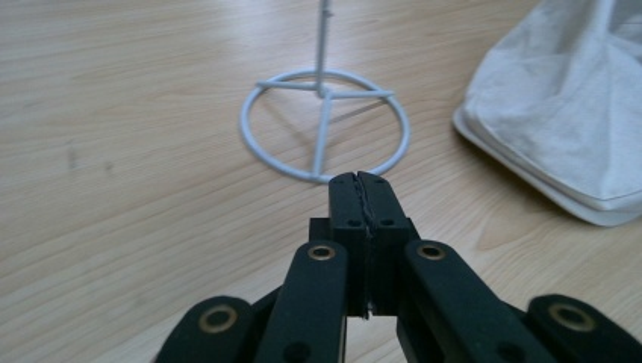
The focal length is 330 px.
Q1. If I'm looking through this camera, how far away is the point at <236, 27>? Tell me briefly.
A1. The point at <236, 27> has a depth from the camera of 0.358 metres.

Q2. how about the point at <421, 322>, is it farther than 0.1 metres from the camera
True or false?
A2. false

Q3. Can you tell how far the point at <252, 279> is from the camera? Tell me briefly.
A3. Seen from the camera, the point at <252, 279> lies at a depth of 0.181 metres.

